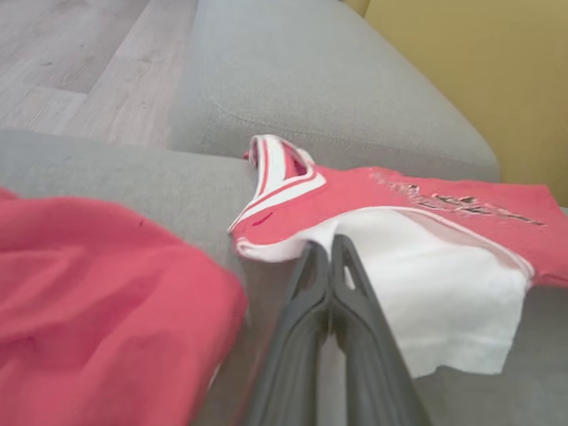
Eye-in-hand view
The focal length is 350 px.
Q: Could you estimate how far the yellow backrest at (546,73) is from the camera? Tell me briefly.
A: Looks like 56.4 cm.
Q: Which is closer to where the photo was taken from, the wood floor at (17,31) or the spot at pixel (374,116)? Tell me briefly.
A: It's the spot at pixel (374,116).
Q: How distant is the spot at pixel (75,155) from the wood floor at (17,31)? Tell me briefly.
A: They're about 128.9 cm apart.
